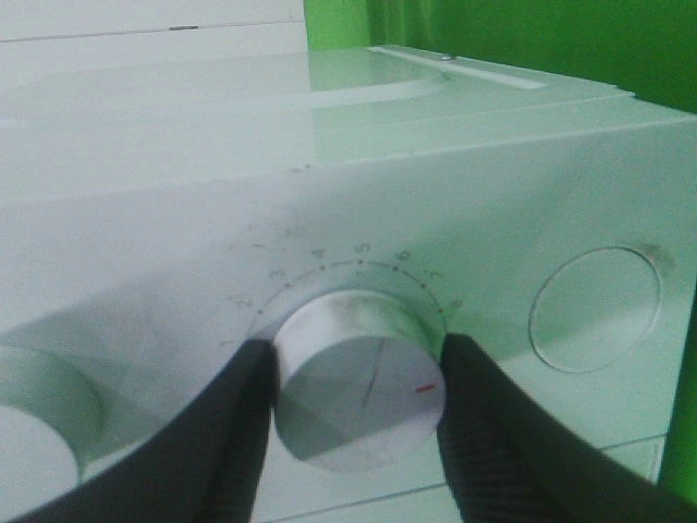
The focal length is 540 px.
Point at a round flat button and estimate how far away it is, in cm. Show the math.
Location: (594, 308)
Opposite edges: (538, 354), (650, 262)
Size in pixels = sqrt((650 - 538)^2 + (354 - 262)^2) = 145 px
Actual size ≈ 3.5 cm
Depth = focal length * actual size / size in pixels = 540 * 3.5 / 145 = 13.0 cm
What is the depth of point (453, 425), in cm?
9.9
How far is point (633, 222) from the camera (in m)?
0.13
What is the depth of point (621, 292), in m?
0.14
